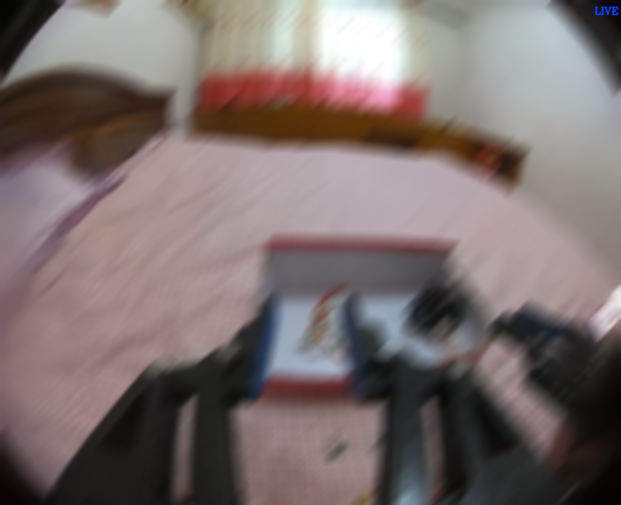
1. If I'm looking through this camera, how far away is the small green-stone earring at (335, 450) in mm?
152 millimeters.
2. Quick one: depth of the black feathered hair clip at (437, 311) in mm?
266 millimeters.
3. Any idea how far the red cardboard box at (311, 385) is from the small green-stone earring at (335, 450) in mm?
68 millimeters.
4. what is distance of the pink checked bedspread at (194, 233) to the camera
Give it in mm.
440 millimeters.
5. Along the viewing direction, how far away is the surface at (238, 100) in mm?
1910 millimeters.
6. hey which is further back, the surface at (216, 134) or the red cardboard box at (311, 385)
The surface at (216, 134).
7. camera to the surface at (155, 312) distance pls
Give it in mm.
270 millimeters.
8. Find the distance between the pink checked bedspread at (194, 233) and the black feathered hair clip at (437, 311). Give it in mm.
442 millimeters.
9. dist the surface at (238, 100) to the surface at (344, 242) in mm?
2250 millimeters.
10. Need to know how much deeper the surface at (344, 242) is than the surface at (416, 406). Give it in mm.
253 millimeters.
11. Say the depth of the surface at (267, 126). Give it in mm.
1935 millimeters.
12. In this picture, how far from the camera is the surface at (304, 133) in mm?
1997 millimeters.
